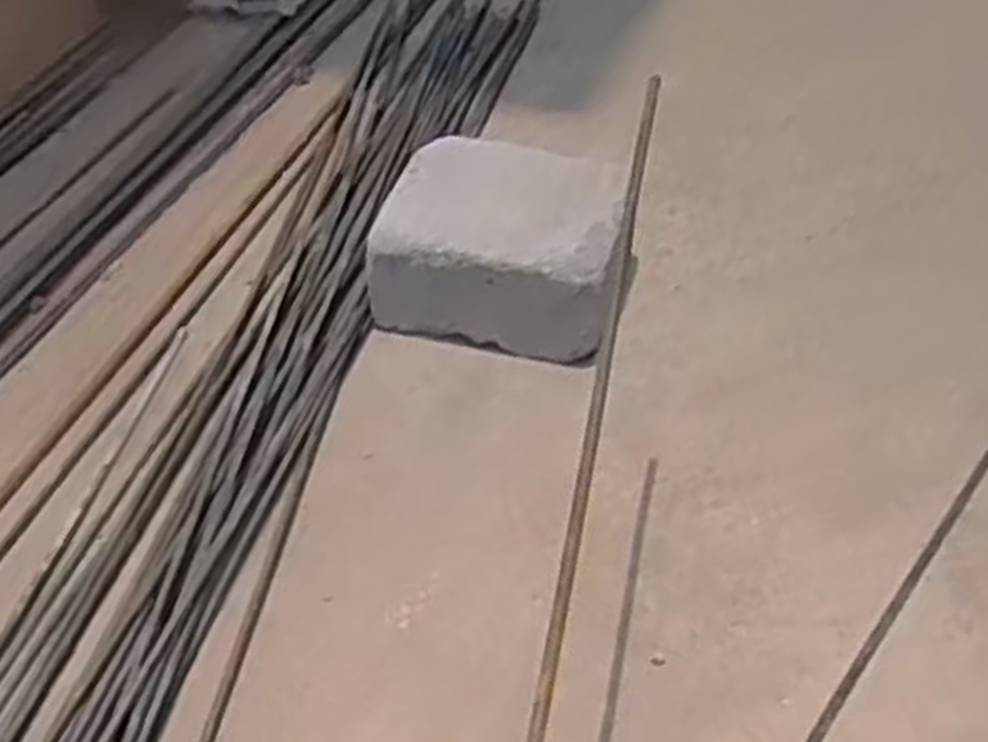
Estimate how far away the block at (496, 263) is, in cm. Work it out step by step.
Endpoints: (368, 233), (607, 282)
Physical size: about 20.9 cm
Apparent size = sqrt((607 - 368)^2 + (282 - 233)^2) = 244 px
Focal length: about 1100 px
Depth = focal length * physical size / apparent size = 1100 * 20.9 / 244 = 94.2 cm
